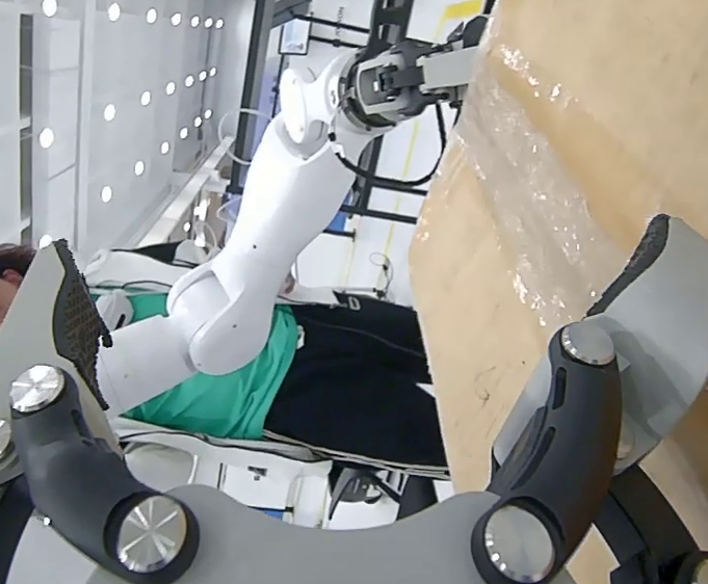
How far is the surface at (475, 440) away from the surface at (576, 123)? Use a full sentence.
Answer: The straight-line distance between the surface at (475, 440) and the surface at (576, 123) is 0.136 meters.
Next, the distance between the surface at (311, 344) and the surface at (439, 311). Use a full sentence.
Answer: The 3D distance between the surface at (311, 344) and the surface at (439, 311) comes to 1.083 meters.
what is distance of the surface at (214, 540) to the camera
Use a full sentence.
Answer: The distance between the camera and the surface at (214, 540) comes out to 0.066 meters.
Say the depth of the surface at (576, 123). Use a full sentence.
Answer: The surface at (576, 123) has a depth from the camera of 0.174 meters.
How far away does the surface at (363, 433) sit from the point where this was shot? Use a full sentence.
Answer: From where the picture was taken, the surface at (363, 433) is about 1.307 meters away.
